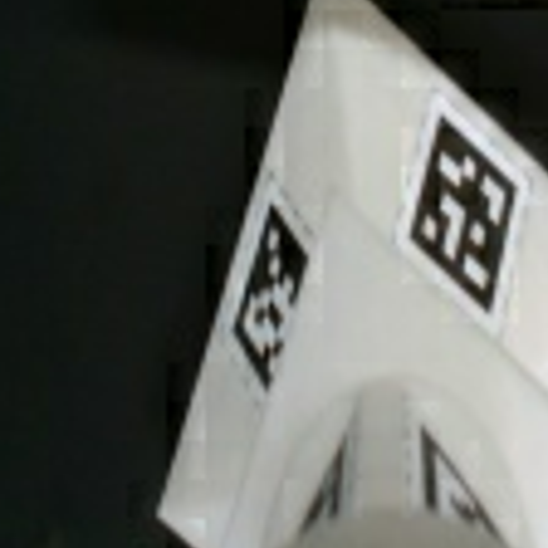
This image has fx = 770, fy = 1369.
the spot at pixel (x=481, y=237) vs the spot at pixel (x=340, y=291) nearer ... The spot at pixel (x=340, y=291).
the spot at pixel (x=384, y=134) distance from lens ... 16.3 cm.
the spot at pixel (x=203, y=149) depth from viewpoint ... 18.8 cm.
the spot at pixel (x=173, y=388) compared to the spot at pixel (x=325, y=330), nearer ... The spot at pixel (x=325, y=330).
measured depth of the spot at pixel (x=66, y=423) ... 20.3 cm.
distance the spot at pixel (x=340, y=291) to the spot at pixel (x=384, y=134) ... 4.6 cm.
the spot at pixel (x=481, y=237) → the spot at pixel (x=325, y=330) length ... 5.2 cm.
